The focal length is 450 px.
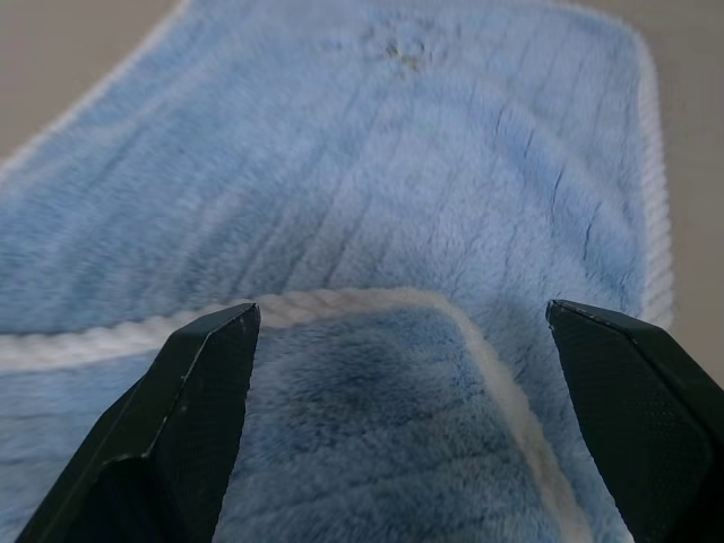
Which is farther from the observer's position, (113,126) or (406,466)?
(113,126)

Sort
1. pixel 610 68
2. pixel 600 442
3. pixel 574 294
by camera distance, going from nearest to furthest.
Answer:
pixel 600 442 < pixel 574 294 < pixel 610 68

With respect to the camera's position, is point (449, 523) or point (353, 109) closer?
point (449, 523)

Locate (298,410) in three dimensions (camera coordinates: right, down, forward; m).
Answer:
(-0.015, 0.032, 0.105)

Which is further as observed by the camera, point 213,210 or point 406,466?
point 213,210

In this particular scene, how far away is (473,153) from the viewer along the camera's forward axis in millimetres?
166

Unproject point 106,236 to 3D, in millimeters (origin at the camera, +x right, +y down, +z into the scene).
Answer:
(-76, -11, 131)

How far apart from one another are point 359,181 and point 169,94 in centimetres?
9.0

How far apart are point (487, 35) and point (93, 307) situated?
0.208 meters

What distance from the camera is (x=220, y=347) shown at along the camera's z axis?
7.8 centimetres

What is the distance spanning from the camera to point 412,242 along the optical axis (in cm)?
13.9

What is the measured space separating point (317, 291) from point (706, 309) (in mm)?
120

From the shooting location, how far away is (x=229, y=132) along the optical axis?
0.538 ft

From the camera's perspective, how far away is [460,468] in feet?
0.329

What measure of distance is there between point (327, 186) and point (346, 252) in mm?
29

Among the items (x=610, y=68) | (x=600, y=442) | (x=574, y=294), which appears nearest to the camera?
(x=600, y=442)

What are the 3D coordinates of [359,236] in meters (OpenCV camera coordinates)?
(-0.001, -0.011, 0.139)

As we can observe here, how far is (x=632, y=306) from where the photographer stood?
0.134m

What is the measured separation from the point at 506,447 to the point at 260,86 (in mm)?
161

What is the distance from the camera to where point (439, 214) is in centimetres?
14.7

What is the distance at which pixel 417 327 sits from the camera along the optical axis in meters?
0.121

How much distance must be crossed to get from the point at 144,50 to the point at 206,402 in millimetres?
190

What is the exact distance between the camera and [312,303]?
12.4 centimetres
